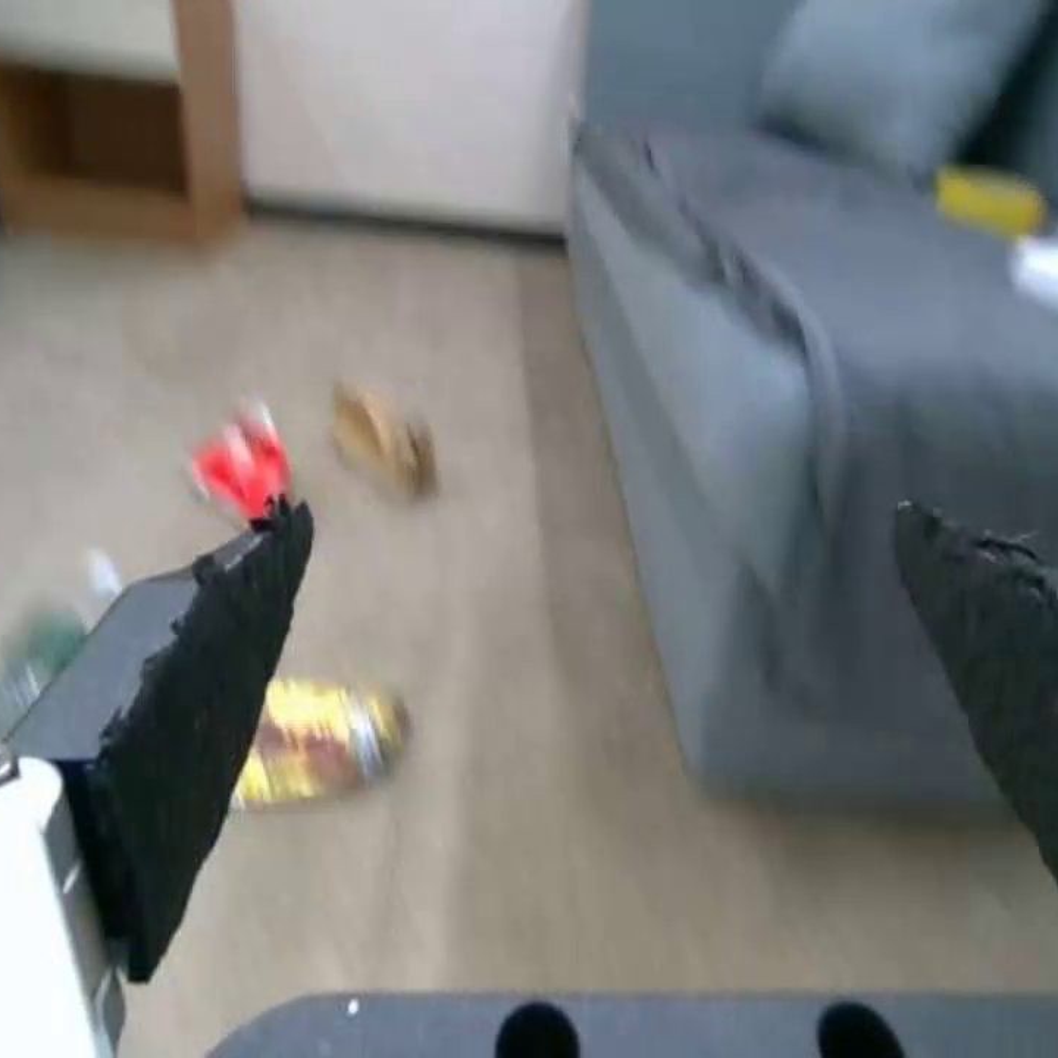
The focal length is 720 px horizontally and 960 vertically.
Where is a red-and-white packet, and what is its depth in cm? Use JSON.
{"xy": [238, 466], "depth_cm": 84.0}
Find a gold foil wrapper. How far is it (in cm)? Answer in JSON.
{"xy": [318, 744], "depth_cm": 59.0}
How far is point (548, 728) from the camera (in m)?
0.651
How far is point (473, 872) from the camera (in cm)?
53.3
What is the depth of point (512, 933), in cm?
50.2
